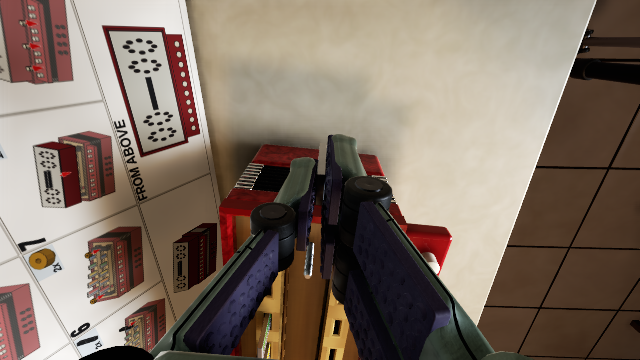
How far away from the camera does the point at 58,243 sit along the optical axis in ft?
0.773

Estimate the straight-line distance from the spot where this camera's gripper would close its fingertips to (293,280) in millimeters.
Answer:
155

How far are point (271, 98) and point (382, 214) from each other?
27.2 cm

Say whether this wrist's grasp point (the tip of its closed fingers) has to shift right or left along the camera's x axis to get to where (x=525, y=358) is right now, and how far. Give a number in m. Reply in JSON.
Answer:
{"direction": "right", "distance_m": 0.030}

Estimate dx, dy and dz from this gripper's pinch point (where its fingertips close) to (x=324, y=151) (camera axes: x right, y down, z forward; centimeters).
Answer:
(0.2, -2.0, 2.0)

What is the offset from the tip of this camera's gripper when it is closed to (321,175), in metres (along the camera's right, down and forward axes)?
(0.001, -0.007, -0.005)

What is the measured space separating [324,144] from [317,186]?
1.56 inches

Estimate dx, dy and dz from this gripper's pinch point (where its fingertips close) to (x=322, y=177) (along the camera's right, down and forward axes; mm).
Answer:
(1, -6, -5)

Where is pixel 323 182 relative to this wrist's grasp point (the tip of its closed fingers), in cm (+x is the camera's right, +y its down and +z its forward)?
(0.2, -0.4, -0.4)

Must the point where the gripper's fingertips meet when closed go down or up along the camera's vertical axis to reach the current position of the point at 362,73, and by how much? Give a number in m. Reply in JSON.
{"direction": "up", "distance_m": 0.118}

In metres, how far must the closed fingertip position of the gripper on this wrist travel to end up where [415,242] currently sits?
0.138

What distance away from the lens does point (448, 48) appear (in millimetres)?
291

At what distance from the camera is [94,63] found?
0.747 feet

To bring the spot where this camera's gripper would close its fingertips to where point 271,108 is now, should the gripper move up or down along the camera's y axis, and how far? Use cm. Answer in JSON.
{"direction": "up", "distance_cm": 8.6}

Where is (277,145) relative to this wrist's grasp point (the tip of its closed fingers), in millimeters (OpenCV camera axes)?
(-50, -46, 207)

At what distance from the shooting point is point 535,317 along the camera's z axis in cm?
157.5

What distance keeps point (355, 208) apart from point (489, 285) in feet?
1.475

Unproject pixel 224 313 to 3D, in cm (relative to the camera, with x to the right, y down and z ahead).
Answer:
(-2.1, 2.9, 6.3)

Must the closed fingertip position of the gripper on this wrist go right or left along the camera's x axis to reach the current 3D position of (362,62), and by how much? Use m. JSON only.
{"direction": "right", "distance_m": 0.044}

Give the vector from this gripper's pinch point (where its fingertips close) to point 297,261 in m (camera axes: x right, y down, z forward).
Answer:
(-0.019, 0.065, 0.117)
